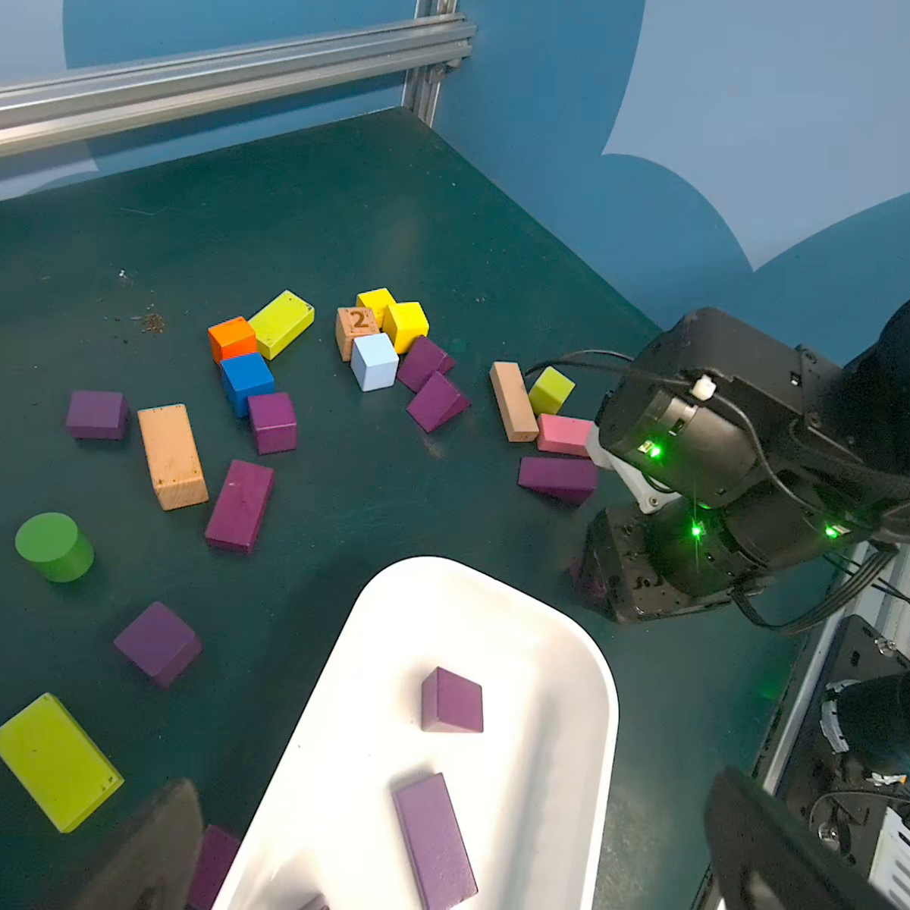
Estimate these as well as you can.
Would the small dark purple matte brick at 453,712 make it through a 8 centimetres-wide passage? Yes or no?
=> yes
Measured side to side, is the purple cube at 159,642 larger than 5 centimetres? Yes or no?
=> no
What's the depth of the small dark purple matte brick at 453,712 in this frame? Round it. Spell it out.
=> thirty centimetres
